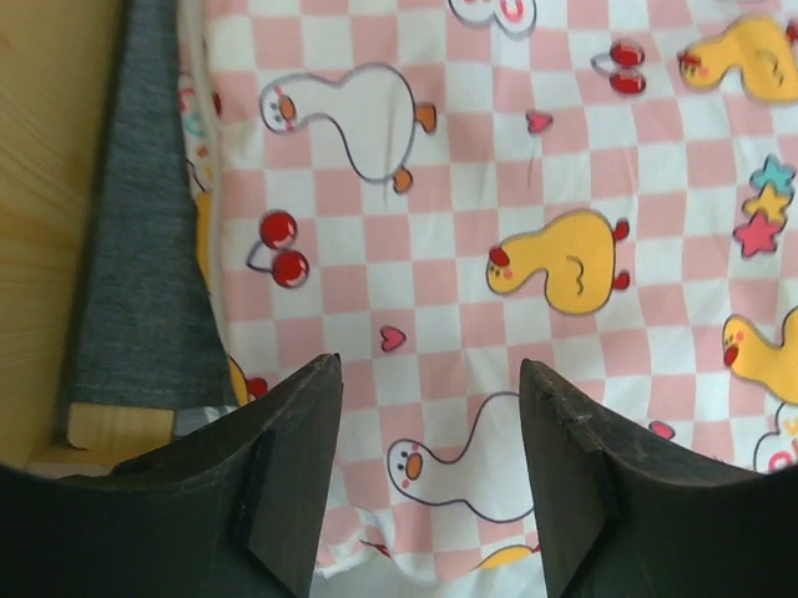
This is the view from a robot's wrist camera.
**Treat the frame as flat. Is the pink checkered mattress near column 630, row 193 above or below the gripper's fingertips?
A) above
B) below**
A

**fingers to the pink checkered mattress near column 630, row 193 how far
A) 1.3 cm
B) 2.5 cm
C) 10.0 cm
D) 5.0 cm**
C

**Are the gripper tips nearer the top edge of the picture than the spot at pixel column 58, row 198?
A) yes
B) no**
B

